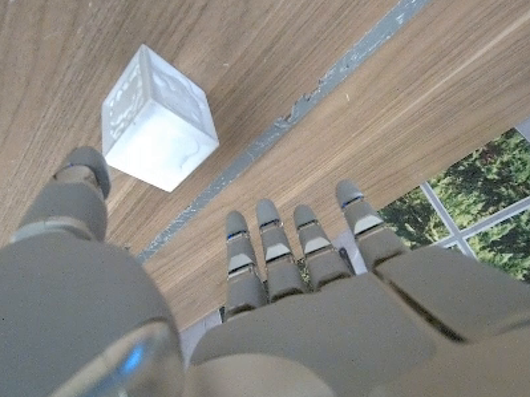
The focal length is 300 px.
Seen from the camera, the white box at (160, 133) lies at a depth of 0.18m.
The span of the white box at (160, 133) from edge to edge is 0.07m.
